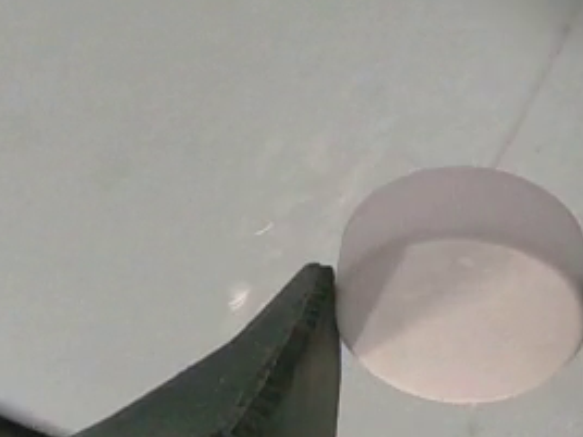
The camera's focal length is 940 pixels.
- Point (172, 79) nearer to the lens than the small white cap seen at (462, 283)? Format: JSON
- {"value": false}
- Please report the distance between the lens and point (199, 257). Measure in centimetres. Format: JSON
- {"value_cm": 23}
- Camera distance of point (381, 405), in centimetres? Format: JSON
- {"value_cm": 24}
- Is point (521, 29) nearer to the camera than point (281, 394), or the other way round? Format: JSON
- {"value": "point (281, 394)"}
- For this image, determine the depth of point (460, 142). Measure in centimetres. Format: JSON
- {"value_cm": 19}
